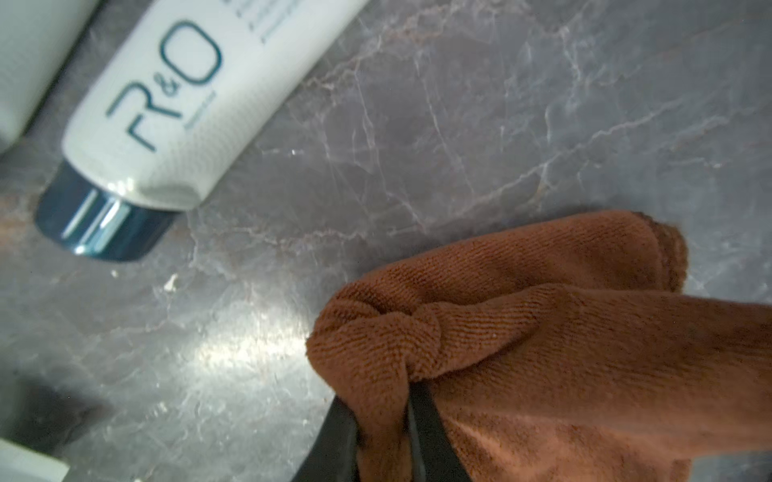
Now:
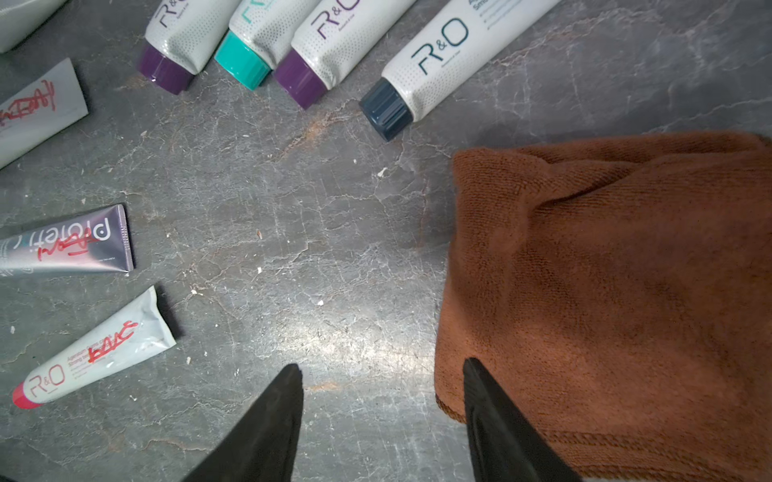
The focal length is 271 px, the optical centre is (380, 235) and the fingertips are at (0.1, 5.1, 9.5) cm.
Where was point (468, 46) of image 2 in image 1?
[230, 82]
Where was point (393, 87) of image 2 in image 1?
[89, 182]
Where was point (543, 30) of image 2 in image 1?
[376, 25]
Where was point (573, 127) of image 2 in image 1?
[440, 178]
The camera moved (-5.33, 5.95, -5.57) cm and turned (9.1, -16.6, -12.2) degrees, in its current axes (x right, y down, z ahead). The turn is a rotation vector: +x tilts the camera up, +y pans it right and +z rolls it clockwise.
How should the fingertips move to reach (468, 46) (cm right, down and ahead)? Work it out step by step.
In image 1: (230, 82)
Lens distortion: small
Without the rotation = (230, 82) rotated by (-9.1, 16.6, 12.2) degrees = (352, 129)
Parallax in x = 352 - 468 = -116 px
Pixels from centre = 352 - 380 = -28 px
Depth = (focal length × move right - pixels from centre × move ahead) / parallax = (271 × (-5.33) - (-28) × (-5.57)) / (-116) = (-1444.43 - 155.96) / (-116) = -1600.39 / (-116) = 13.8 cm
Right of the camera ≈ 4.5 cm
Down from the camera ≈ -9.0 cm
From the fingertips = (right, down, depth) - fingertips = (4.5, -9.0, 13.8) - (0.1, 5.1, 9.5) = (4.4, -14.1, 4.3) cm
Between the fingers? no
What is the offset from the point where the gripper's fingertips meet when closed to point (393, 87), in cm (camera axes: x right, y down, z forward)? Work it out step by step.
In image 1: (89, 182)
Lens distortion: small
Without the rotation = (89, 182) rotated by (-9.1, 16.6, 12.2) degrees = (234, 193)
Parallax in x = 234 - 393 = -159 px
Pixels from centre = 234 - 380 = -146 px
Depth = (focal length × move right - pixels from centre × move ahead) / parallax = (271 × (-5.33) - (-146) × (-5.57)) / (-159) = (-1444.43 - 813.22) / (-159) = -2257.65 / (-159) = 14.2 cm
Right of the camera ≈ 0.7 cm
Down from the camera ≈ -7.3 cm
From the fingertips = (right, down, depth) - fingertips = (0.7, -7.3, 14.2) - (0.1, 5.1, 9.5) = (0.6, -12.4, 4.7) cm
Between the fingers? no
